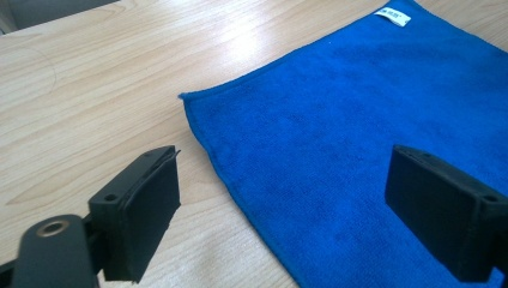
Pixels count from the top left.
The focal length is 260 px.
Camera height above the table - 158 mm
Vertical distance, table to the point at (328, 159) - 0 mm
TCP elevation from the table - 60 mm
